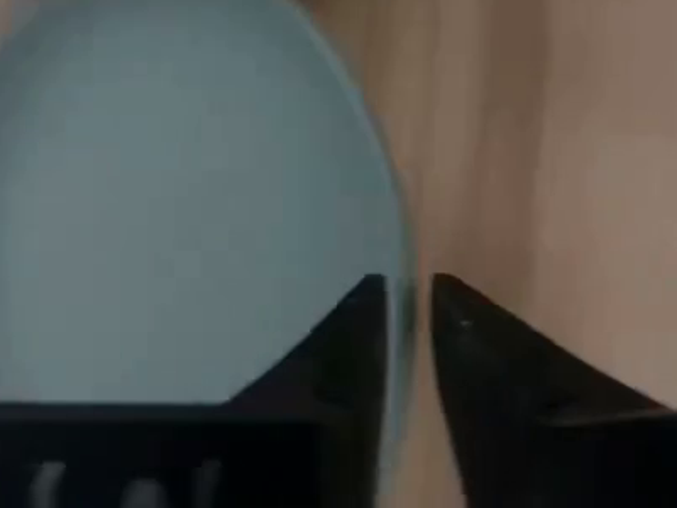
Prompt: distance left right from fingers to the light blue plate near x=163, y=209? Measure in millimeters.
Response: About 77 mm left.

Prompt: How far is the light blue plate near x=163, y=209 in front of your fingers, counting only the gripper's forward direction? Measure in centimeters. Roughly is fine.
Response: The light blue plate near x=163, y=209 is 7 cm ahead.

